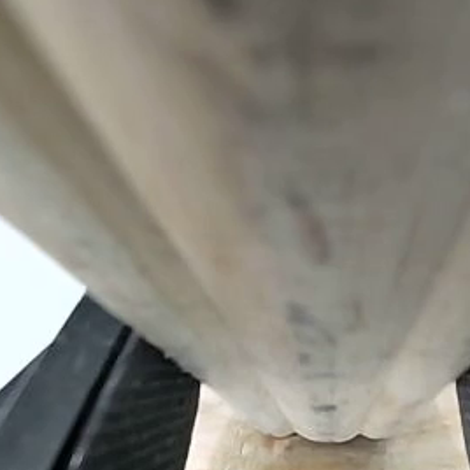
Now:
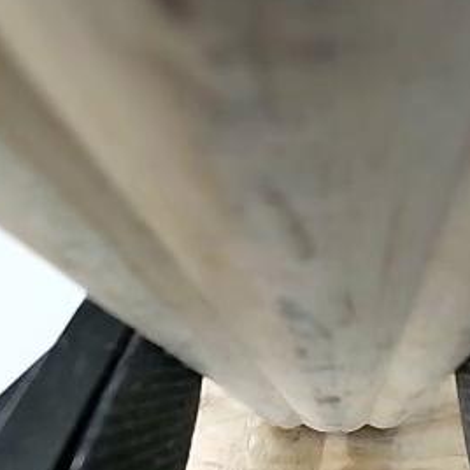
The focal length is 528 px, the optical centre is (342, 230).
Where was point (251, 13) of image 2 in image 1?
moved
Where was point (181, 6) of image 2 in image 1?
moved
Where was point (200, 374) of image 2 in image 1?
on the gripper
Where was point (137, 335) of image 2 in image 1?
on the gripper
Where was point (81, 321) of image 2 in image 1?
on the gripper
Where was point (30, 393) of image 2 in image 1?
on the gripper
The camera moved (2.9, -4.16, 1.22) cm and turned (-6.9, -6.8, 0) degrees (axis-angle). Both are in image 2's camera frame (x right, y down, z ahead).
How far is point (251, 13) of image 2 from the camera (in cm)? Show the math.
Same point in image 1: it moved, so can't triangulate
Estimated depth ≈ 2.9 cm
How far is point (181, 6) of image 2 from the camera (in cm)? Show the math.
Same point in image 1: it moved, so can't triangulate
Estimated depth ≈ 2.9 cm
